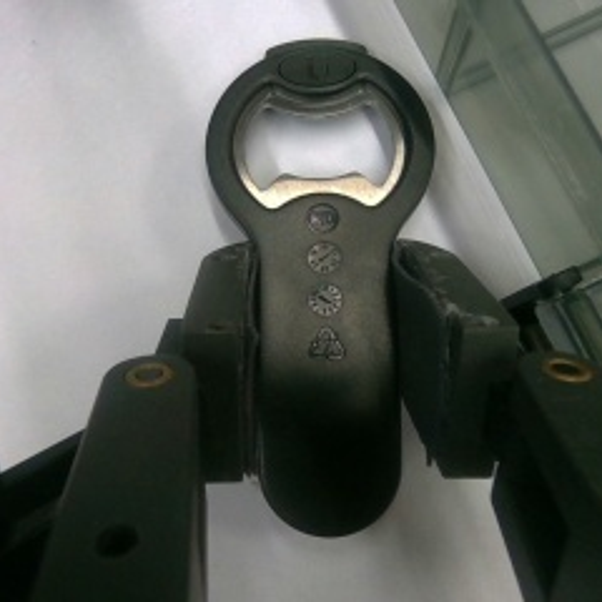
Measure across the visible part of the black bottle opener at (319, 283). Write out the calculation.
True size ≈ 8.7 cm
Endpoints: (319, 41), (319, 533)
Apparent size = 533 - 41 = 492 px
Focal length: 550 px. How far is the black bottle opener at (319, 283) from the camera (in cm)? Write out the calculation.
Depth = focal length * true size / apparent size = 550 * 8.7 / 492 = 9.7 cm
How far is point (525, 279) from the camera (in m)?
0.11
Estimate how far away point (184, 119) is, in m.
0.12
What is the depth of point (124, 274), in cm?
12.1
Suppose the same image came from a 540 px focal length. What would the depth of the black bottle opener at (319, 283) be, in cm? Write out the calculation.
Depth = focal length * true size / apparent size = 540 * 8.7 / 492 = 9.5 cm
